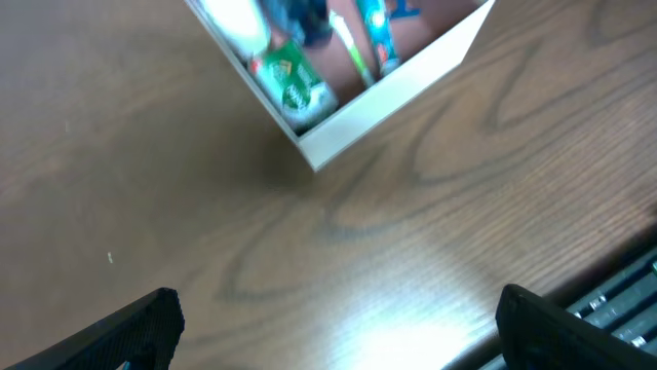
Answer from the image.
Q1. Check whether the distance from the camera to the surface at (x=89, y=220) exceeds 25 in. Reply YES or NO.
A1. NO

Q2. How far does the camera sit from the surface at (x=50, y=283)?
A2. About 34.0 cm

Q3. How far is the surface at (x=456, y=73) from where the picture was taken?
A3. About 34.0 cm

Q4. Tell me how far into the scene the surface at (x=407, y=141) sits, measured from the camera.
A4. About 33.2 cm

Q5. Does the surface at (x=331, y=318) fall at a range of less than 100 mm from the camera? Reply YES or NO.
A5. NO

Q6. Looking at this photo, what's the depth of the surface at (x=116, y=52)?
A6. About 38.2 cm

